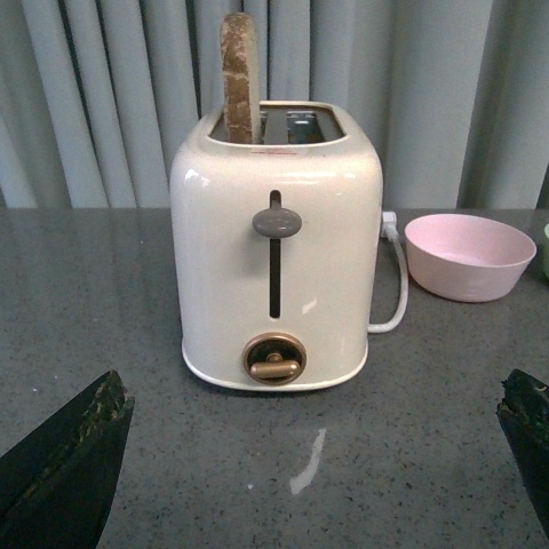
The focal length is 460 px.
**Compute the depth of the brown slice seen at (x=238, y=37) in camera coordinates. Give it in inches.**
~11.0 in

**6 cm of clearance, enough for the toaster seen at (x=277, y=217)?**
No

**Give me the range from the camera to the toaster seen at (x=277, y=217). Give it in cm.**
~21.6 cm

